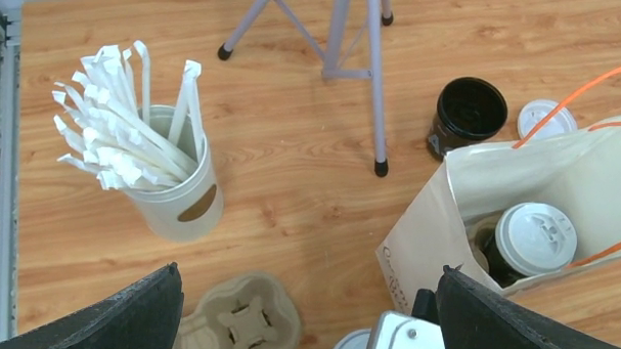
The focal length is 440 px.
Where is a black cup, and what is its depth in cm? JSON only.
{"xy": [470, 119], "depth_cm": 59.7}
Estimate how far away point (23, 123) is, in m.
0.616
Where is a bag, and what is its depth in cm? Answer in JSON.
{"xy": [620, 172], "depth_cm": 42.4}
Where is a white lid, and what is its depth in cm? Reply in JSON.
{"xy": [536, 234], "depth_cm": 49.8}
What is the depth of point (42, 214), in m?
0.575
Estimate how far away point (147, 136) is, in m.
0.435
